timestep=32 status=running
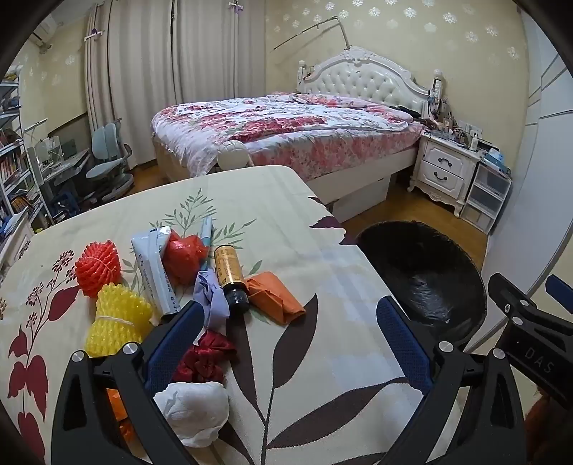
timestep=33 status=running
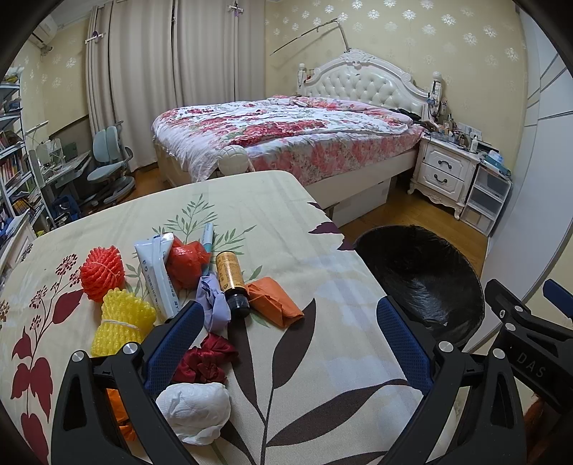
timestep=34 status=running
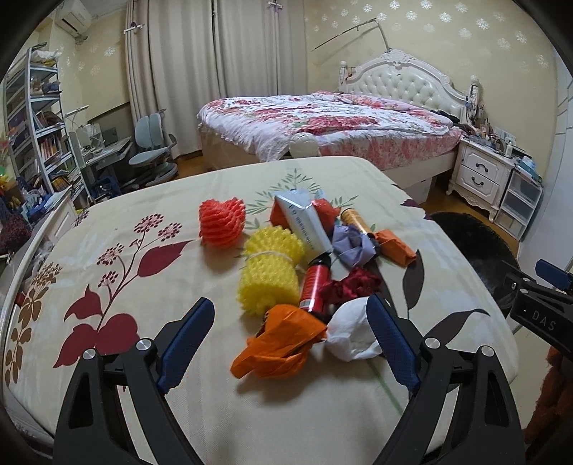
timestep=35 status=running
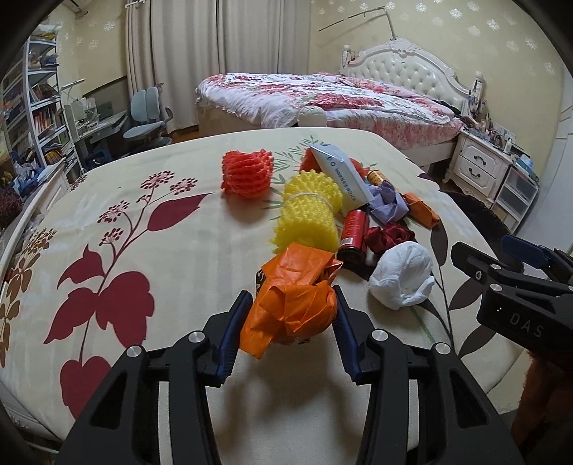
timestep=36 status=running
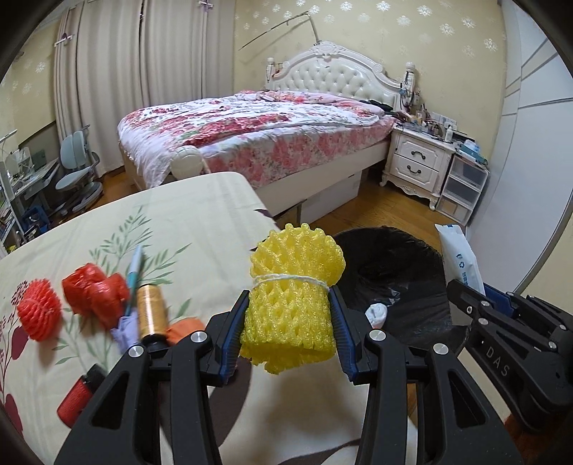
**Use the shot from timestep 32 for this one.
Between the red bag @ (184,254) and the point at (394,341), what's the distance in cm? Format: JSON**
{"result_cm": 17.9}

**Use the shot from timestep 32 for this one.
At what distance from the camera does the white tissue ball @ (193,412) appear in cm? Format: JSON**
{"result_cm": 8.8}

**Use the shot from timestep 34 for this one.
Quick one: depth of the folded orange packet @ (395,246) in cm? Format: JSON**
{"result_cm": 21.8}

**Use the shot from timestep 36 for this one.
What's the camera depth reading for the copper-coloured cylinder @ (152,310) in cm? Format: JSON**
{"result_cm": 14.2}

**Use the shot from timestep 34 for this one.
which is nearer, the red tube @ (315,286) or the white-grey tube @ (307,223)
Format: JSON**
{"result": "red tube"}

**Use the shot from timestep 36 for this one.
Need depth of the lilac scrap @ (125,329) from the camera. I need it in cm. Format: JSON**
{"result_cm": 12.1}

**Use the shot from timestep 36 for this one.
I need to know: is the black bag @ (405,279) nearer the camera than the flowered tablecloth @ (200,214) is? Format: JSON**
{"result": false}

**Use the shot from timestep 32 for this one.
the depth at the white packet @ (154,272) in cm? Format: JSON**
{"result_cm": 15.4}

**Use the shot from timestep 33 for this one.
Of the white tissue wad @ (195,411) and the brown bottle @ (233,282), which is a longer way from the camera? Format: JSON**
{"result": "brown bottle"}

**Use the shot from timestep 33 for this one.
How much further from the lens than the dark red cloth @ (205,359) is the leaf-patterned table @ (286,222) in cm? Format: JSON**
{"result_cm": 16.7}

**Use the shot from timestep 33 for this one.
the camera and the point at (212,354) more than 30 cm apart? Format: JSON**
{"result": false}

